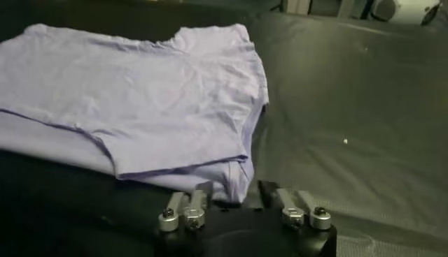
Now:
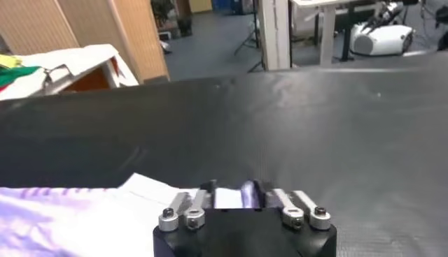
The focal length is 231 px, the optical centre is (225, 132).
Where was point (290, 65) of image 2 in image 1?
[307, 12]
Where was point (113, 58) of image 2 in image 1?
out of view
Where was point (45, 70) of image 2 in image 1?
out of view
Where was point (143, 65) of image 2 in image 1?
out of view
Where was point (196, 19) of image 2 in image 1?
out of view
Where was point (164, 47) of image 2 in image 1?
out of view
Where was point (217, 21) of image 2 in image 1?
out of view
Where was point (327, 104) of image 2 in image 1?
[326, 49]
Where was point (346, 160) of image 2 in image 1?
[326, 85]
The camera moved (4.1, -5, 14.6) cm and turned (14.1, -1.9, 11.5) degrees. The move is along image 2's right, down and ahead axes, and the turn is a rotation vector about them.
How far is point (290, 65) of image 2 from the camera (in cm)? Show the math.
Same point in image 1: (307, 12)
Lens distortion: small
With the camera's turn undone = (307, 12) rotated by (-14.1, 1.9, -11.5) degrees = (289, 63)
Shift in y = 63 - 65 = -2 px, too small to triangulate
Depth by eye ≈ 118.8 cm
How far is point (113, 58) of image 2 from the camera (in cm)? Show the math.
Same point in image 1: out of view, so can't triangulate
Depth by eye ≈ 114.4 cm
